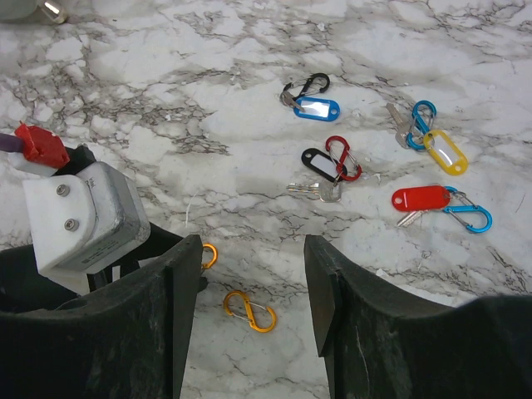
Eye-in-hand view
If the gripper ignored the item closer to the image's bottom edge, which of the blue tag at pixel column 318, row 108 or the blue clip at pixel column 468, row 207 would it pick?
the blue tag

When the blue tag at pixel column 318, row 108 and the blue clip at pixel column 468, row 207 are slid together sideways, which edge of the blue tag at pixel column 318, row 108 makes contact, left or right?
right

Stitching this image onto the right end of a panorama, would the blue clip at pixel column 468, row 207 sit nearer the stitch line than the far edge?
no

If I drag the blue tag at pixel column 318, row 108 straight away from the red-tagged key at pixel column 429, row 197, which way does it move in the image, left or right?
left

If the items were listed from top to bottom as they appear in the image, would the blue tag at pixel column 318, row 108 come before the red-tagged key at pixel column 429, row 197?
yes

